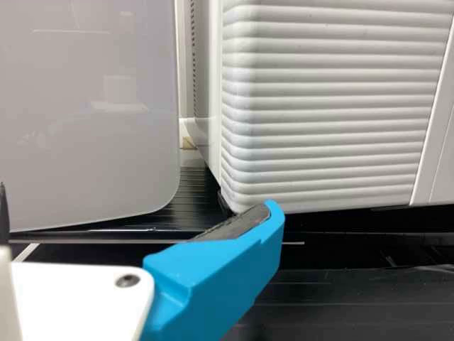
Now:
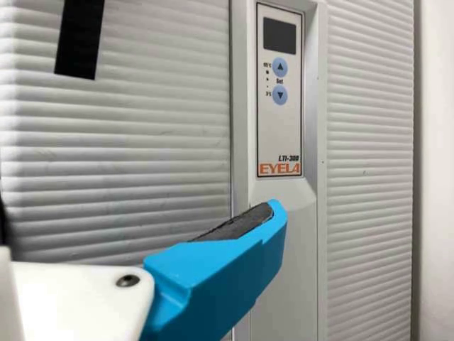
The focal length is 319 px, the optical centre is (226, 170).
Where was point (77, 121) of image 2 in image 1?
out of view
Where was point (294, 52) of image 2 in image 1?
out of view
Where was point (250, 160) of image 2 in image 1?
out of view
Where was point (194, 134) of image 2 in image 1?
out of view
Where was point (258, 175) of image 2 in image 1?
out of view
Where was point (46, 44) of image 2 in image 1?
out of view
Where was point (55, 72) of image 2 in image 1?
out of view
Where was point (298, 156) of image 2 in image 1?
out of view
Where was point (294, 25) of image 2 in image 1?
out of view
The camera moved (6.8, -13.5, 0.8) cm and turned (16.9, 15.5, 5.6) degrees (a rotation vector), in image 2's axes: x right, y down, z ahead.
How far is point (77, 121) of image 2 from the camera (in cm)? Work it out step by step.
In image 1: out of view, so can't triangulate
Estimated depth ≈ 12.9 cm
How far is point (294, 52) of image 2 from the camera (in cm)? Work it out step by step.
In image 1: out of view, so can't triangulate
Estimated depth ≈ 16.4 cm
